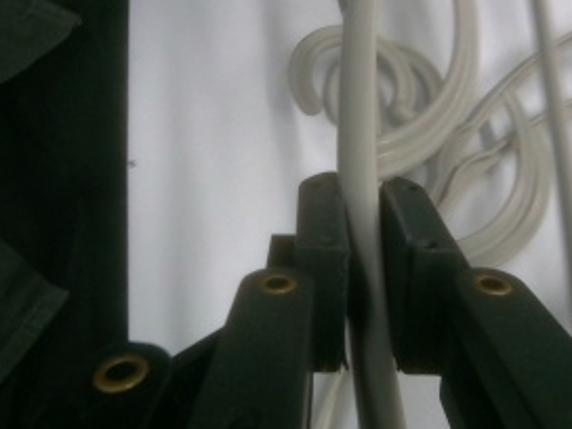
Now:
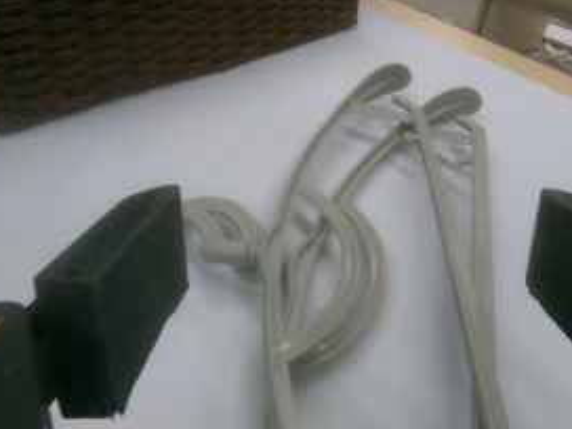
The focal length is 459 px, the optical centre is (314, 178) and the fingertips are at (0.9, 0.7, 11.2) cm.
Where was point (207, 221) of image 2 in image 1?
[406, 79]
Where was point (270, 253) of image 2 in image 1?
[450, 152]
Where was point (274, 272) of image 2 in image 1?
[445, 171]
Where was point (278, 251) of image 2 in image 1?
[457, 153]
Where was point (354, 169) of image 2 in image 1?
[569, 101]
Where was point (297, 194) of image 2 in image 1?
[502, 101]
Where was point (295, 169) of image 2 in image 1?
[516, 72]
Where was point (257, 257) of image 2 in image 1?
[441, 147]
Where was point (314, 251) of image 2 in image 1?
[484, 167]
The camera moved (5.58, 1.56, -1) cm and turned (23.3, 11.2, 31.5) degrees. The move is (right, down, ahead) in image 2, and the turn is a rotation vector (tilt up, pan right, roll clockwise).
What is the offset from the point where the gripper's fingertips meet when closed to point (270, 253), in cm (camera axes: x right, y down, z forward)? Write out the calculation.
In image 1: (450, 152)
Lens distortion: small
With the camera's turn undone = (450, 152) rotated by (-23.3, -11.2, -31.5) degrees = (380, 289)
Shift in x = 380 - 270 = 110 px
Pixels from centre = 380 - 314 = 66 px
Depth = (focal length × move right - pixels from centre × move ahead) / shift = (459 × 5.58 - 66 × (-1)) / 110 = (2561.22 - (-66)) / 110 = 2627.22 / 110 = 23.9 cm
Right of the camera = (x - centre x) × depth / focal length = (270 - 314) × 23.9 / 459 = -2.3 cm
Down from the camera = (y - centre y) × depth / focal length = (253 - 178) × 23.9 / 459 = 3.9 cm
Offset = (right, down, depth) - fingertips = (-2.3, 3.9, 23.9) - (0.9, 0.7, 11.2) = (-3.2, 3.2, 12.7) cm
Between the fingers? no
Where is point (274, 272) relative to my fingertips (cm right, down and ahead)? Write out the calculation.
In image 1: (445, 171)
Lens distortion: small
With the camera's turn undone = (445, 171) rotated by (-23.3, -11.2, -31.5) degrees = (387, 308)
Shift in x = 387 - 274 = 113 px
Pixels from centre = 387 - 314 = 73 px
Depth = (focal length × move right - pixels from centre × move ahead) / shift = (459 × 5.58 - 73 × (-1)) / 113 = (2561.22 - (-73)) / 113 = 2634.22 / 113 = 23.3 cm
Right of the camera = (x - centre x) × depth / focal length = (274 - 314) × 23.3 / 459 = -2.0 cm
Down from the camera = (y - centre y) × depth / focal length = (272 - 178) × 23.3 / 459 = 4.8 cm
Offset = (right, down, depth) - fingertips = (-2.0, 4.8, 23.3) - (0.9, 0.7, 11.2) = (-2.9, 4.1, 12.1) cm
Between the fingers? no
